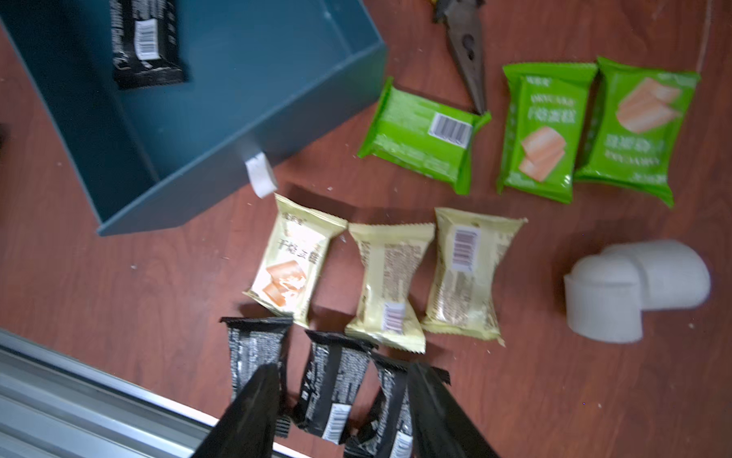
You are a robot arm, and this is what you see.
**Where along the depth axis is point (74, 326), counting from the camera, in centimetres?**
about 21.3 centimeters

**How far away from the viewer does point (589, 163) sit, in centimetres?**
about 17.7 centimeters

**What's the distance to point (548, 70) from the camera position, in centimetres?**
about 18.1 centimeters

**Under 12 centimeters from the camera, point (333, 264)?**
no

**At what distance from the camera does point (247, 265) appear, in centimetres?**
about 20.6 centimeters

